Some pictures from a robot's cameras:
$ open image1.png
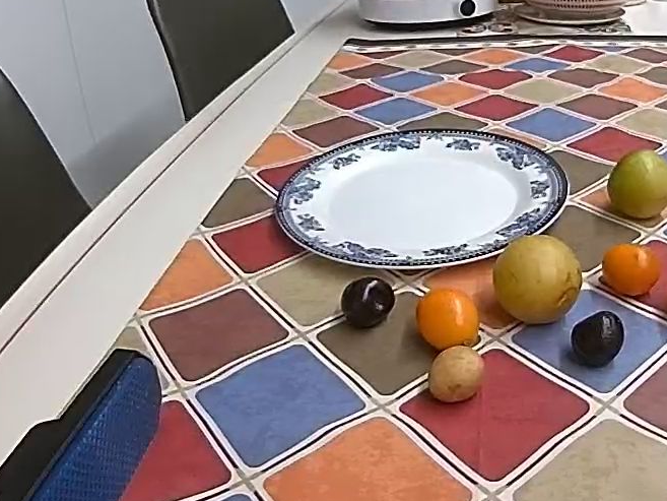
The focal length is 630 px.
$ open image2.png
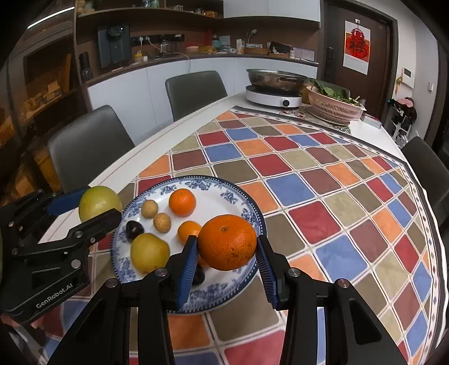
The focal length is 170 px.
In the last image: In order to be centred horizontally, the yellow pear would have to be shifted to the right.
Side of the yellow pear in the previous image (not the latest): right.
